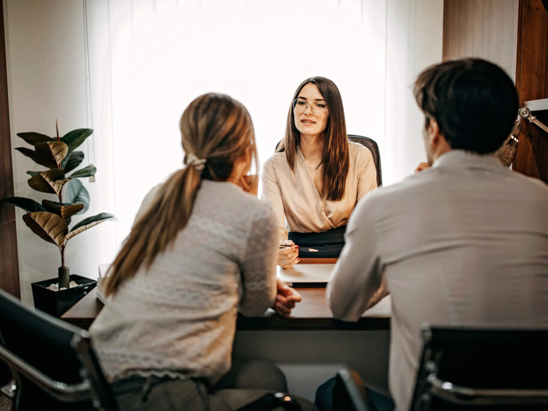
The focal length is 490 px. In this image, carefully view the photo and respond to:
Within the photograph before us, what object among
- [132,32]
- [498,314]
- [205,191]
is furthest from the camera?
[132,32]

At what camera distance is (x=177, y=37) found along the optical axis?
10.6 ft

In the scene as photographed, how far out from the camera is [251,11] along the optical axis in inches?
128

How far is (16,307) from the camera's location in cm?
87

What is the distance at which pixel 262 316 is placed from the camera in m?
1.28

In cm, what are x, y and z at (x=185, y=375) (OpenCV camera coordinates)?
(-19, 37, 106)

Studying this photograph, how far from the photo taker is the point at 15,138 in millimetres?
3056

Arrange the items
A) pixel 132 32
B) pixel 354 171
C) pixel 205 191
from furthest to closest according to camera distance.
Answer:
pixel 132 32 → pixel 354 171 → pixel 205 191

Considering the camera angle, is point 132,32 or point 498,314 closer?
point 498,314

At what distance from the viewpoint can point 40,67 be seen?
10.2ft

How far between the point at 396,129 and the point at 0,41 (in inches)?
98.6

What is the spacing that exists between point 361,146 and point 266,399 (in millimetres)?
1725

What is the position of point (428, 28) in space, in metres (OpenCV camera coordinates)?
(1.06, -1.21, 3.33)

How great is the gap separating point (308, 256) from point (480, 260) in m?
1.17

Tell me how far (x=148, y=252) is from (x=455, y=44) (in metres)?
2.71

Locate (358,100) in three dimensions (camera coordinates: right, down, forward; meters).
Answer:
(0.58, -0.72, 3.33)

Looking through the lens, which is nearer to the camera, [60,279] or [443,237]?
[443,237]

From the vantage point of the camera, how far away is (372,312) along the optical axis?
1.29 meters

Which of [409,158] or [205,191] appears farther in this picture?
[409,158]

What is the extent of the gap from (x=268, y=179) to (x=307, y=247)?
406 mm

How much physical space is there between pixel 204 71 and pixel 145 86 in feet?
1.31

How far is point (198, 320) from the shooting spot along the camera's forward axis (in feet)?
3.52

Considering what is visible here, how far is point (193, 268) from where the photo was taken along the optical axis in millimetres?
1068
